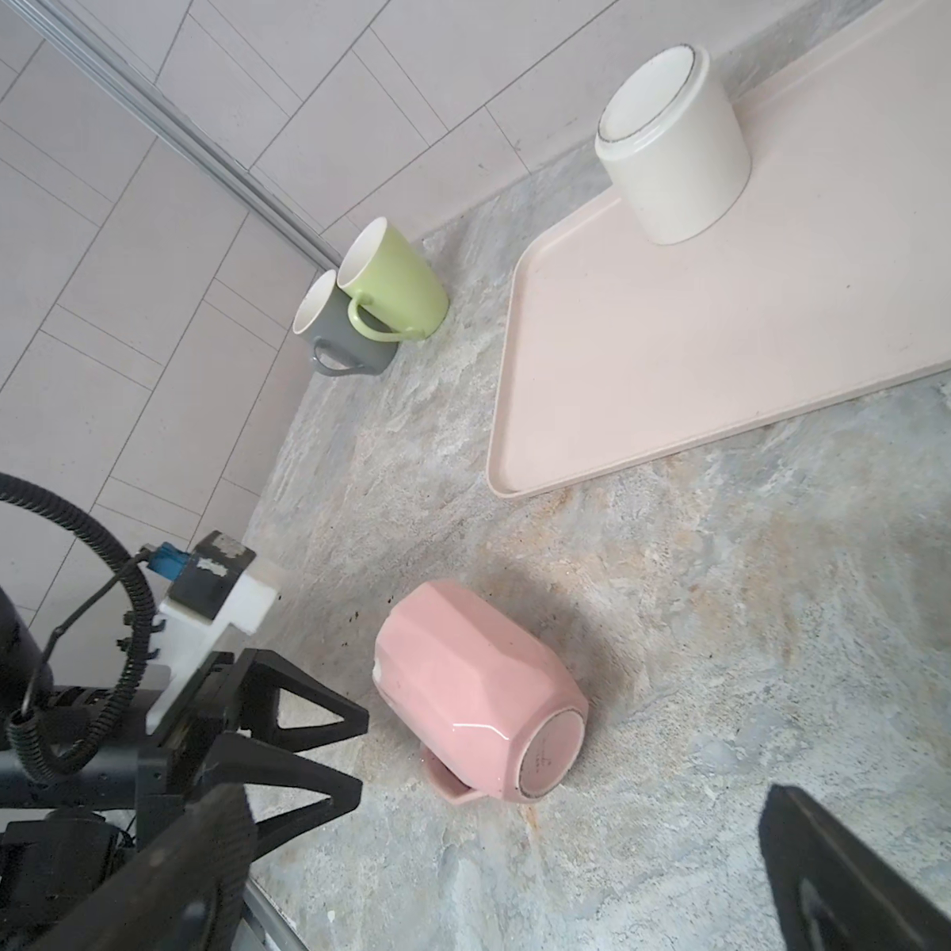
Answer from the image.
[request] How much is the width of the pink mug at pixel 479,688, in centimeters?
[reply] Something like 8.2 centimeters.
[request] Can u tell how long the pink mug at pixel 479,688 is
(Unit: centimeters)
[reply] Maybe 12.9 centimeters.
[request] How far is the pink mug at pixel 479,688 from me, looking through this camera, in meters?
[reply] I'd say 0.272 meters.
